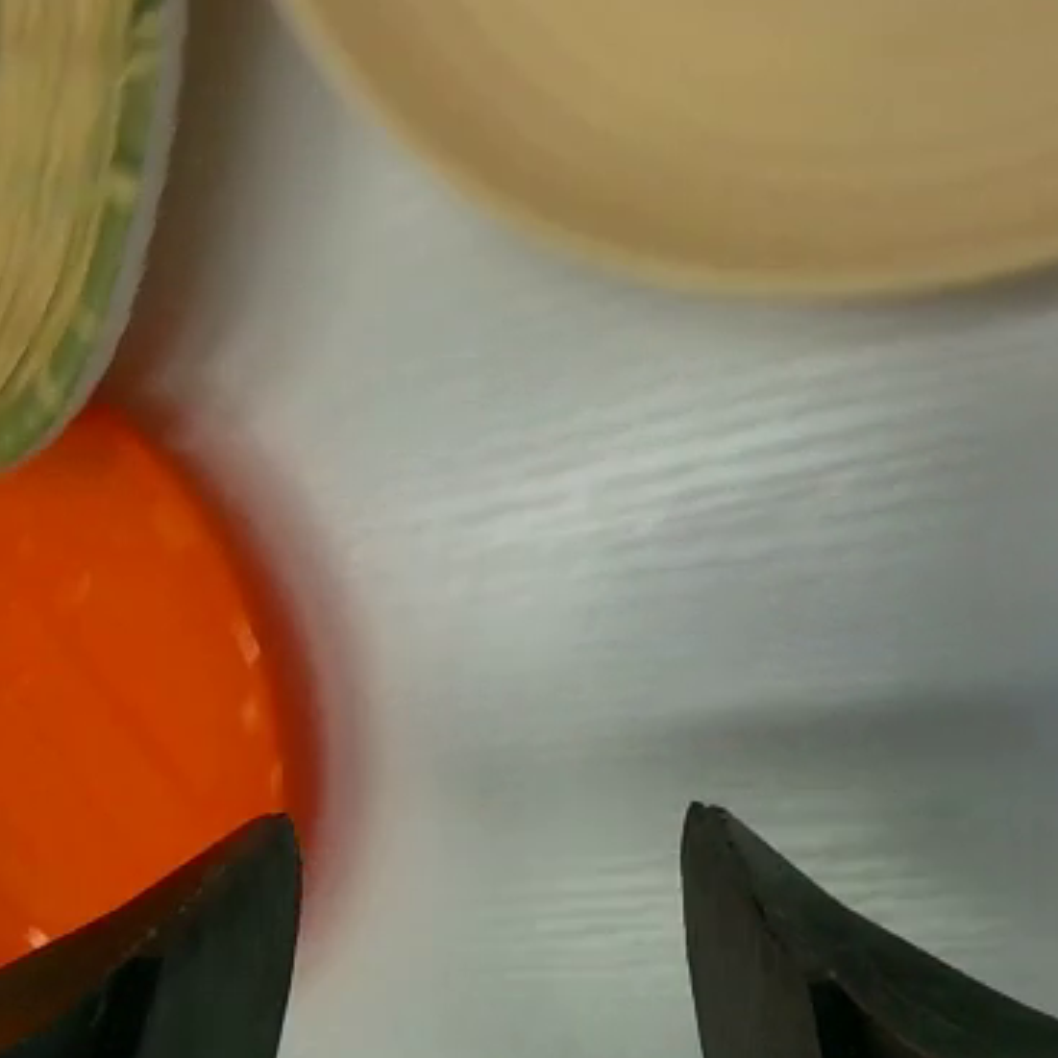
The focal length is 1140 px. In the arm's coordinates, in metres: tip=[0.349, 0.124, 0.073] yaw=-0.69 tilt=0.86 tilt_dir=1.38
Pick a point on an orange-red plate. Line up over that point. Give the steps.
Orange-red plate: pixel (59, 678)
Where the gripper would land: (641, 766)
Error right in the image ≈ -0.135 m
Error up in the image ≈ 0.008 m
Image right, in the arm's axes = (cos(yaw), sin(yaw)) = (cos(-0.69), sin(-0.69)) = (0.771, -0.637)
Image up, in the arm's axes = (-sin(yaw), cos(yaw)) = (0.637, 0.771)
Move = error right × image right + error up × image up = -0.135 × (0.771, -0.637) + 0.008 × (0.637, 0.771) = (-0.099, 0.092) m
New position = tip + move = (0.349, 0.124) + (-0.099, 0.092) = (0.250, 0.216) m
Distance to move = √((-0.099)² + 0.092²) = 0.135 m
Lined up already (within 0.02 m)? 0.135 ≥ 0.02, so no
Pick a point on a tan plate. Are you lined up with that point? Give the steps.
Tan plate: pixel (727, 139)
Where the gripper would land: (641, 766)
Error right in the image ≈ 0.018 m
Error up in the image ≈ 0.093 m
Image right, in the arm's axes = (cos(yaw), sin(yaw)) = (cos(-0.69), sin(-0.69)) = (0.771, -0.637)
Image up, in the arm's axes = (-sin(yaw), cos(yaw)) = (0.637, 0.771)
Move = error right × image right + error up × image up = 0.018 × (0.771, -0.637) + 0.093 × (0.637, 0.771) = (0.073, 0.060) m
New position = tip + move = (0.349, 0.124) + (0.073, 0.060) = (0.422, 0.184) m
Distance to move = √(0.073² + 0.060²) = 0.094 m
Lined up (within 0.02 m)? 0.094 ≥ 0.02, so no
